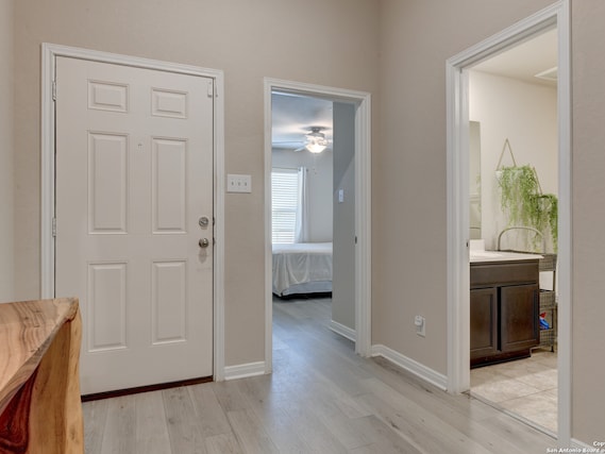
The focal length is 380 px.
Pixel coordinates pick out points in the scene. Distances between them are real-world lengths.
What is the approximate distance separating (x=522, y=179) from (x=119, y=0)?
343 cm

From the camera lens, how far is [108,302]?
7.42ft

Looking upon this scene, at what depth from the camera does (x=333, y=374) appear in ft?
8.47

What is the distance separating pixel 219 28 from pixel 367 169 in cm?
140

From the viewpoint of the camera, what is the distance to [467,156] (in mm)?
2327

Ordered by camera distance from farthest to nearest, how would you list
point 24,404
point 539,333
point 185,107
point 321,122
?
point 321,122 > point 539,333 > point 185,107 > point 24,404

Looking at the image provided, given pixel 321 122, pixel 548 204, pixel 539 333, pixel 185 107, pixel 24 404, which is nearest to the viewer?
pixel 24 404

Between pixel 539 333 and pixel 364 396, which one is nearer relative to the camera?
pixel 364 396

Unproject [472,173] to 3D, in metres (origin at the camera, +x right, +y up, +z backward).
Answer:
(1.52, 0.48, -3.46)

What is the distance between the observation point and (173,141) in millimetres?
2396

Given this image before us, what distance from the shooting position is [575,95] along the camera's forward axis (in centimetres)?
166

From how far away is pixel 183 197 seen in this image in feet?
7.92

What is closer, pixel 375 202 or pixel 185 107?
pixel 185 107

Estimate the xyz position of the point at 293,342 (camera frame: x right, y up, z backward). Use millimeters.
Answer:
(-72, -985, -3263)

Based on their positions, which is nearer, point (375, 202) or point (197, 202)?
point (197, 202)

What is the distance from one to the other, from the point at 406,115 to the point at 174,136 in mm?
1577

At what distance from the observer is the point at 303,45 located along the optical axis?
2.72 m

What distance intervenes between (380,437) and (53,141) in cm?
232

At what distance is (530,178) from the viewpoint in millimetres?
3501

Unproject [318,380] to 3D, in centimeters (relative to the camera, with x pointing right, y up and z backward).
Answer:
(10, -100, -250)

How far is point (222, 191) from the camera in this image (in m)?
2.48

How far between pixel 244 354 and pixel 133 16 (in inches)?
87.3

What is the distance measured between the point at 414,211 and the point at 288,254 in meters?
2.74
